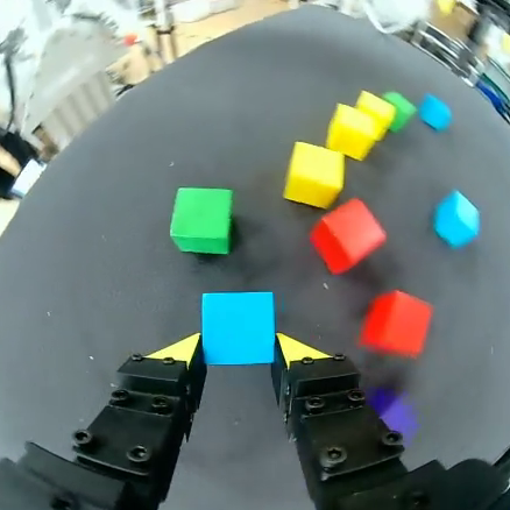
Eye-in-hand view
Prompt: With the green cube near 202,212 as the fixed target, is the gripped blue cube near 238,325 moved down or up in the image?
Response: Up.

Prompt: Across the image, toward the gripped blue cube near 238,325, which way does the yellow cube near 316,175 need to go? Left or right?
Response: Left.

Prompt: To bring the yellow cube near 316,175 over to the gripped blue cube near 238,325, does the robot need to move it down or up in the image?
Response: Down.

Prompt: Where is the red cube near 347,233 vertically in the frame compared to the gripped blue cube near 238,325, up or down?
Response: Up.

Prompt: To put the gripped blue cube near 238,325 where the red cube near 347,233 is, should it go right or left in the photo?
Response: Right.

